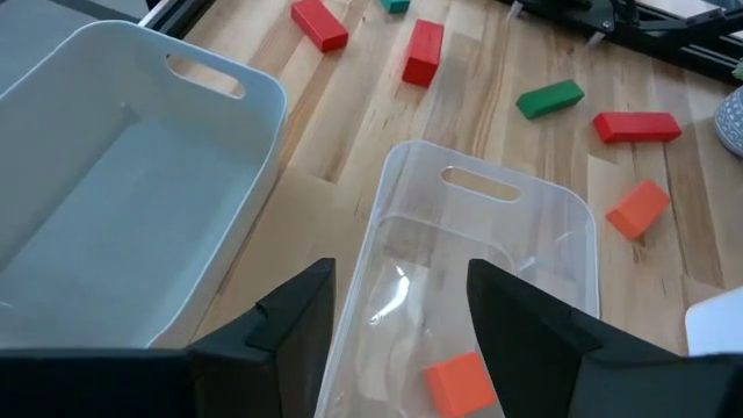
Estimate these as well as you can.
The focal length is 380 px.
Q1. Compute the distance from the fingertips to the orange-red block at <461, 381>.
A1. 5.8 inches

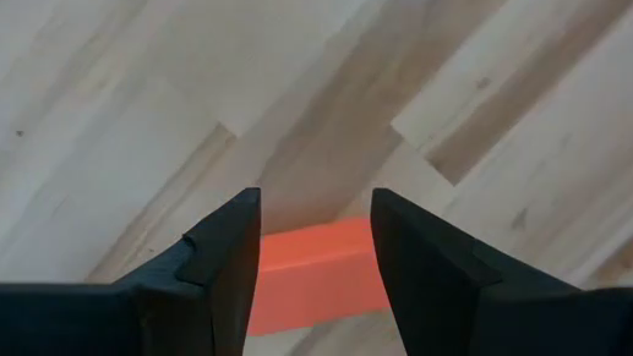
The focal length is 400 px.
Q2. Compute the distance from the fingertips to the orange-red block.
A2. 2.4 inches

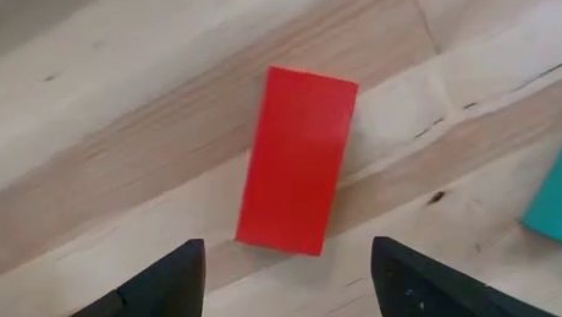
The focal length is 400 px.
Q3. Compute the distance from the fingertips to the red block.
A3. 1.5 inches

